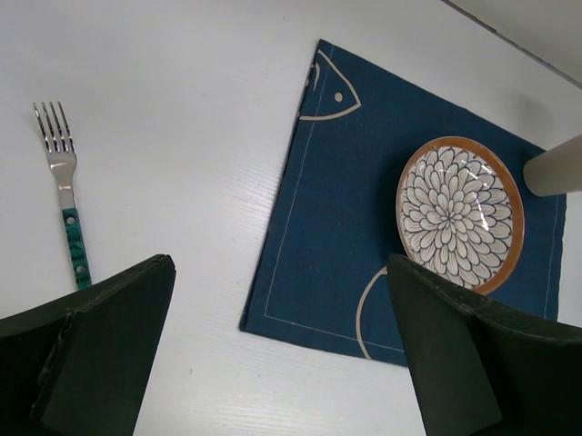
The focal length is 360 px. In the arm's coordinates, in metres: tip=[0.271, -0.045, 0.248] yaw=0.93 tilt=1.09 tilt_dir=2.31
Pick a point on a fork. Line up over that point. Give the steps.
Fork: at (61, 158)
Going straight down, the gripper lands at: (213, 274)
Offset right in the picture ≈ -0.146 m
Offset up in the picture ≈ 0.109 m
Picture right, in the arm's axes = (cos(yaw), sin(yaw)) = (cos(0.93), sin(0.93)) = (0.598, 0.802)
Picture up, in the arm's axes = (-sin(yaw), cos(yaw)) = (-0.802, 0.598)
Move = offset right × picture right + offset up × picture up = -0.146 × (0.598, 0.802) + 0.109 × (-0.802, 0.598) = (-0.175, -0.052) m
New position = tip + move = (0.271, -0.045) + (-0.175, -0.052) = (0.096, -0.097) m
Distance to move = √((-0.175)² + (-0.052)²) = 0.183 m
Lined up before moving (within 0.02 m)? 0.183 ≥ 0.02, so no
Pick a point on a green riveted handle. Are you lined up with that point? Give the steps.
Green riveted handle: at (71, 222)
Going straight down, the gripper lands at: (213, 274)
Offset right in the picture ≈ -0.132 m
Offset up in the picture ≈ 0.048 m
Picture right, in the arm's axes = (cos(yaw), sin(yaw)) = (cos(0.93), sin(0.93)) = (0.598, 0.802)
Picture up, in the arm's axes = (-sin(yaw), cos(yaw)) = (-0.802, 0.598)
Move = offset right × picture right + offset up × picture up = -0.132 × (0.598, 0.802) + 0.048 × (-0.802, 0.598) = (-0.117, -0.077) m
New position = tip + move = (0.271, -0.045) + (-0.117, -0.077) = (0.154, -0.122) m
Distance to move = √((-0.117)² + (-0.077)²) = 0.140 m
Lined up (within 0.02 m)? 0.140 ≥ 0.02, so no
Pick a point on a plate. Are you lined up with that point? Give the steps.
Plate: at (459, 208)
Going straight down, the gripper lands at: (213, 274)
Offset right in the picture ≈ 0.324 m
Offset up in the picture ≈ 0.088 m
Picture right, in the arm's axes = (cos(yaw), sin(yaw)) = (cos(0.93), sin(0.93)) = (0.598, 0.802)
Picture up, in the arm's axes = (-sin(yaw), cos(yaw)) = (-0.802, 0.598)
Move = offset right × picture right + offset up × picture up = 0.324 × (0.598, 0.802) + 0.088 × (-0.802, 0.598) = (0.123, 0.312) m
New position = tip + move = (0.271, -0.045) + (0.123, 0.312) = (0.394, 0.267) m
Distance to move = √(0.123² + 0.312²) = 0.335 m
Lined up (within 0.02 m)? 0.335 ≥ 0.02, so no
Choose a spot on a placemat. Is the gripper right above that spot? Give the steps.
Placemat: at (365, 120)
Going straight down, the gripper lands at: (213, 274)
Offset right in the picture ≈ 0.185 m
Offset up in the picture ≈ 0.195 m
Picture right, in the arm's axes = (cos(yaw), sin(yaw)) = (cos(0.93), sin(0.93)) = (0.598, 0.802)
Picture up, in the arm's axes = (-sin(yaw), cos(yaw)) = (-0.802, 0.598)
Move = offset right × picture right + offset up × picture up = 0.185 × (0.598, 0.802) + 0.195 × (-0.802, 0.598) = (-0.046, 0.265) m
New position = tip + move = (0.271, -0.045) + (-0.046, 0.265) = (0.225, 0.220) m
Distance to move = √((-0.046)² + 0.265²) = 0.269 m
Lined up (within 0.02 m)? 0.269 ≥ 0.02, so no
